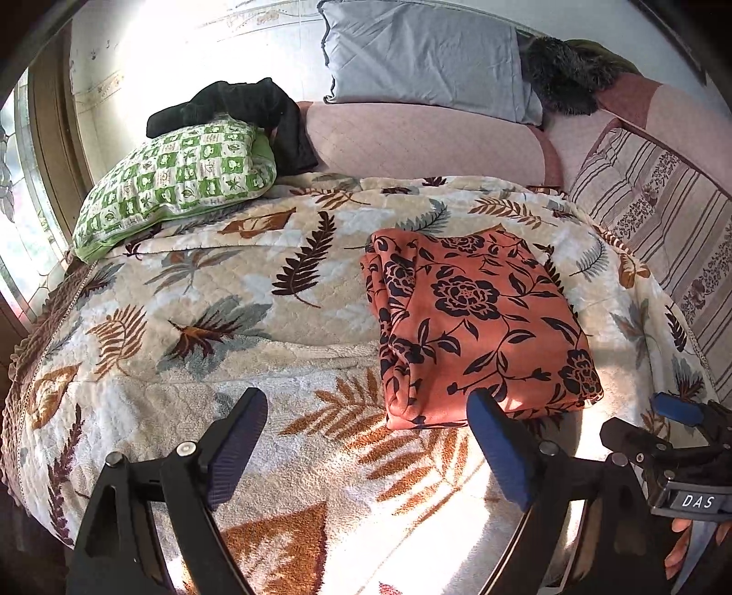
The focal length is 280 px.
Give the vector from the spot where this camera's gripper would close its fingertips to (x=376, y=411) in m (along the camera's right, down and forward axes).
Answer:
(0.011, 0.052, 0.113)

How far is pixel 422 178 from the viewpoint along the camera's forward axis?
58.6 centimetres

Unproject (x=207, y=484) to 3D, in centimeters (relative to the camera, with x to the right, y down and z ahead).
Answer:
(-4.6, 4.9, 6.1)

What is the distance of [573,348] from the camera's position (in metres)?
0.228

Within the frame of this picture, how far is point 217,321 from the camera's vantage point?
314 millimetres

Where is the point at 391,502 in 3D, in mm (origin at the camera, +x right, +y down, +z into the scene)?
(21, 145, 182)

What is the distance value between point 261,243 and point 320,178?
0.241 m

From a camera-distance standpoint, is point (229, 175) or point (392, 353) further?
point (229, 175)

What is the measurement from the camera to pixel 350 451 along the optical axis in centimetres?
21.3

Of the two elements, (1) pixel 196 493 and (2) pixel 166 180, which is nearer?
(1) pixel 196 493

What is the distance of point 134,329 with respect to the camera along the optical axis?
11.69 inches

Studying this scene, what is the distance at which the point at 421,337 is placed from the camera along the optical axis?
243 mm

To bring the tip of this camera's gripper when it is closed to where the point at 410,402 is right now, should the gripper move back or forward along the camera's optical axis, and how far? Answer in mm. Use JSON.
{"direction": "forward", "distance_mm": 66}

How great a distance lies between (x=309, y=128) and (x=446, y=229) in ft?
1.278

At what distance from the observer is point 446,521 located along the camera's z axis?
16.5cm

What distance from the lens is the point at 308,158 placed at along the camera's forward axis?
535 millimetres

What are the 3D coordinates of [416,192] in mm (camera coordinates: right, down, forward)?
(109, -261, 554)

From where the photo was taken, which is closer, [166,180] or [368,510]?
[368,510]

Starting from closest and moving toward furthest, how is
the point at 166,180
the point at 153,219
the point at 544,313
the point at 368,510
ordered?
1. the point at 368,510
2. the point at 544,313
3. the point at 166,180
4. the point at 153,219

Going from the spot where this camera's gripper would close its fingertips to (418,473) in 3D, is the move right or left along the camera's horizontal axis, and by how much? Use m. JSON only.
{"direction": "right", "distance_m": 0.044}

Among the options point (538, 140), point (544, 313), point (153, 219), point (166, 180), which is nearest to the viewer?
point (544, 313)

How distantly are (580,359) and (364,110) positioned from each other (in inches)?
26.05

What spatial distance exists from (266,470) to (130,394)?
0.575 ft

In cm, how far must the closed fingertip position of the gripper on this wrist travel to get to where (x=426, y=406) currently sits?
9.8

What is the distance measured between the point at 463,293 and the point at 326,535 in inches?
10.27

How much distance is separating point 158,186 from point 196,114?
0.656 feet

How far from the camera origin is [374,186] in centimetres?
57.7
